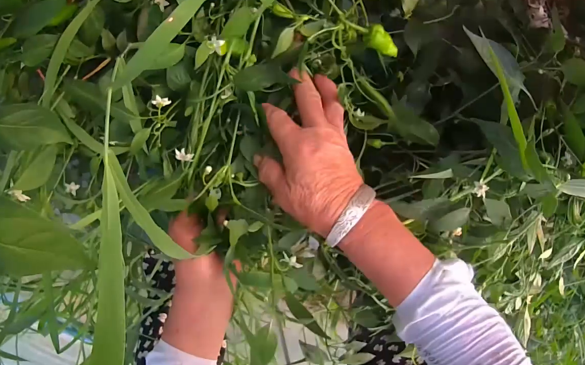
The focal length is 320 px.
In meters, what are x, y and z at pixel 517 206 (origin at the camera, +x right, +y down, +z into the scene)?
(0.276, 0.022, 0.311)

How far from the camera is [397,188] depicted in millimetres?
371

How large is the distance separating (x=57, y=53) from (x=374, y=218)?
0.923 feet

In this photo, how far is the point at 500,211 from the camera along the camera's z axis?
0.925 feet

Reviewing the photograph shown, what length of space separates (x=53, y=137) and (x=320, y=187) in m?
0.194

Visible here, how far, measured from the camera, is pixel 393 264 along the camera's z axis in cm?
22.6

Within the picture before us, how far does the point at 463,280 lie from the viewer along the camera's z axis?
221 millimetres

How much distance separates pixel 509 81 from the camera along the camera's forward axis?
8.87 inches

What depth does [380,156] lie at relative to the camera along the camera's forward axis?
1.263ft

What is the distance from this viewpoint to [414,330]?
215 millimetres

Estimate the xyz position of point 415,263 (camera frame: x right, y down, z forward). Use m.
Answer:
(0.096, 0.061, 0.224)

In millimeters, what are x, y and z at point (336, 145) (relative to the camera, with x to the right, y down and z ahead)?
(37, -31, 257)

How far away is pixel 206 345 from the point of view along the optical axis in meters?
0.272

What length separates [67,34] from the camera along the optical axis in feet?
0.561
